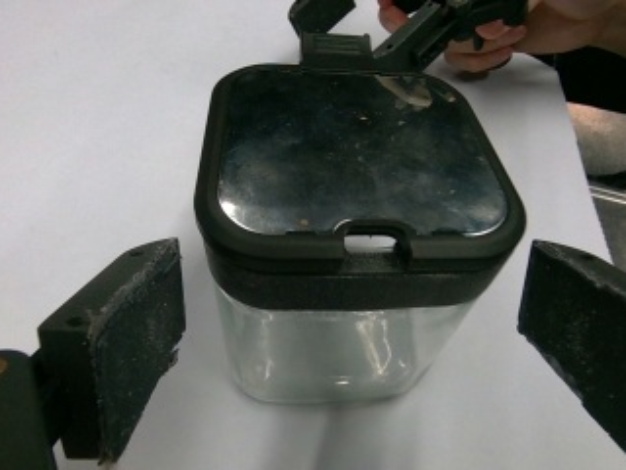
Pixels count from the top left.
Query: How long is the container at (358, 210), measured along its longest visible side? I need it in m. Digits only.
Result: 0.105
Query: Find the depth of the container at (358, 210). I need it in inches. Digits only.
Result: 3.6
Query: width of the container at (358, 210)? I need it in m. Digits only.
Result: 0.069
